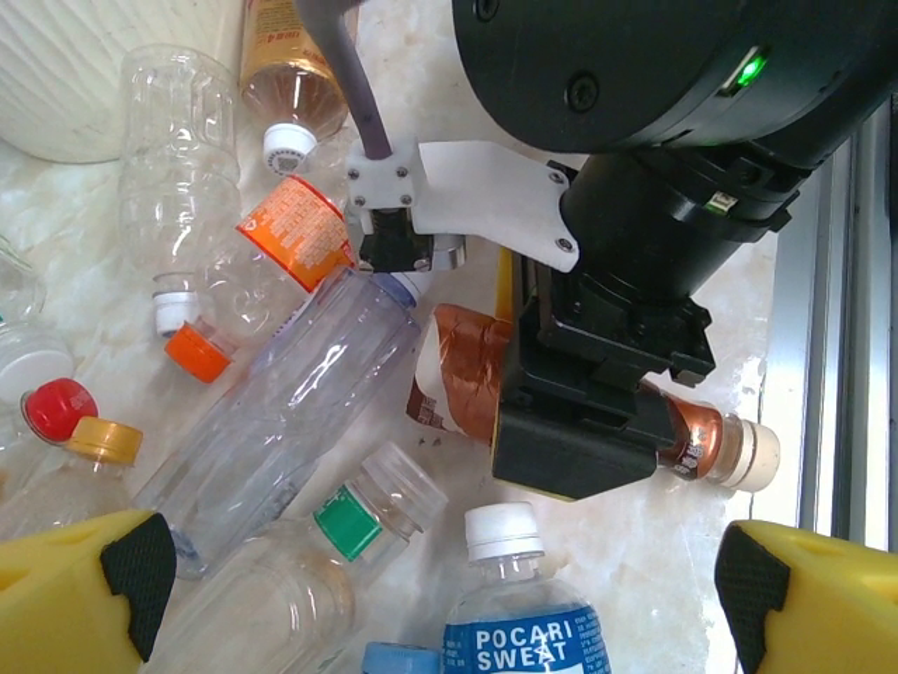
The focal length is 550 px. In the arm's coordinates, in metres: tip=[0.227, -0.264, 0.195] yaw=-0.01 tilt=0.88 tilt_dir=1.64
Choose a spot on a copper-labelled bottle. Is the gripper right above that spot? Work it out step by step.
Copper-labelled bottle: pixel (462, 374)
Where the gripper would land: (476, 570)
Gap right in the image ~ -0.004 m
Gap up in the image ~ 0.074 m
Image right, in the arm's axes = (cos(yaw), sin(yaw)) = (cos(-0.01), sin(-0.01)) = (1.000, -0.010)
Image up, in the arm's axes = (-sin(yaw), cos(yaw)) = (0.010, 1.000)
Move = gap right * image right + gap up * image up = -0.004 * (1.000, -0.010) + 0.074 * (0.010, 1.000) = (-0.003, 0.074) m
Goal = tip + move = (0.227, -0.264) + (-0.003, 0.074) = (0.224, -0.190) m
Distance to move = sqrt((-0.003)**2 + 0.074**2) = 0.074 m
Lined up (within 0.02 m)? 0.074 >= 0.02, so no
